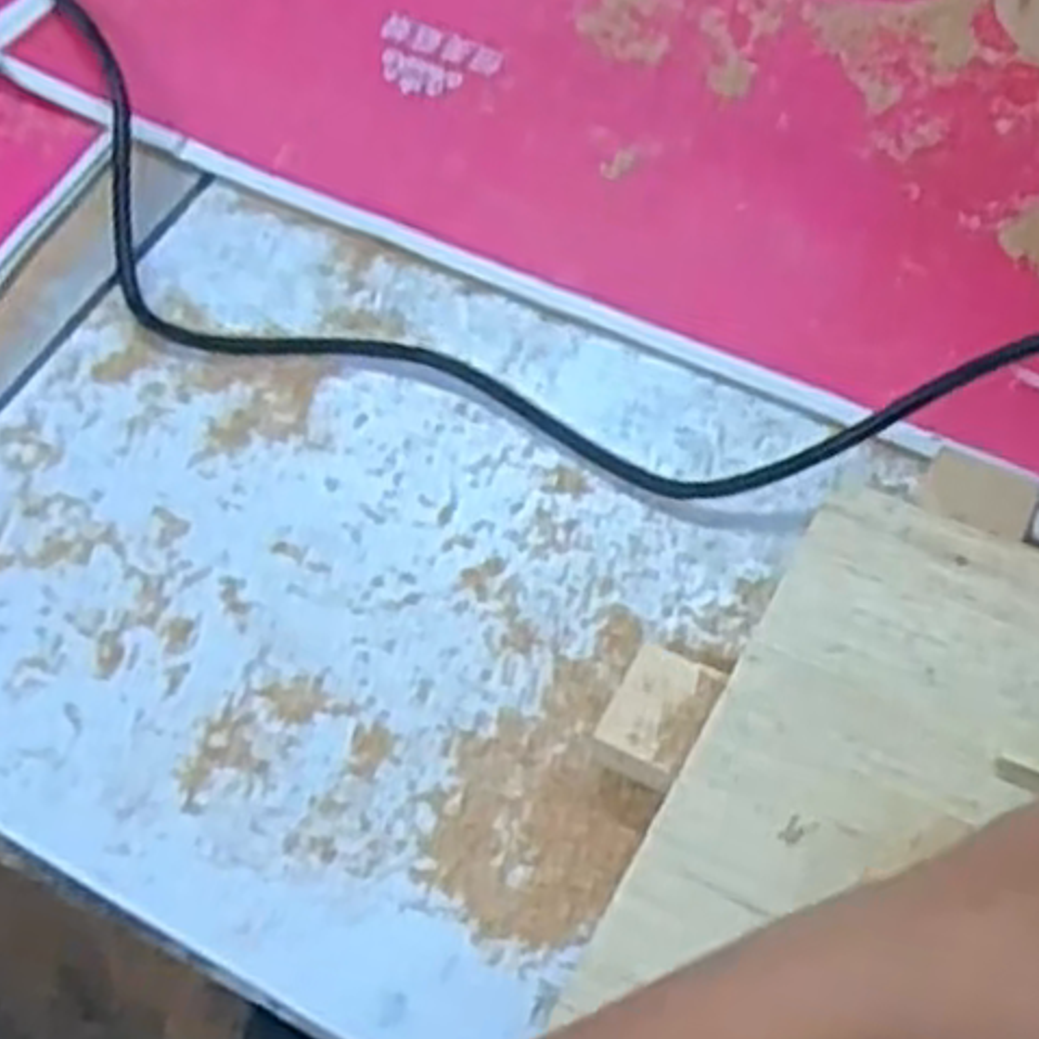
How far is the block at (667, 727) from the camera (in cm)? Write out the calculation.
Opposite edges: (686, 656), (623, 776)
Physical span: about 4.2 cm
Span in the image = sqrt((686 - 623)^2 + (776 - 656)^2) = 136 px
Focal length: about 1550 px
Depth = focal length * physical span / span in the image = 1550 * 4.2 / 136 = 47.9 cm
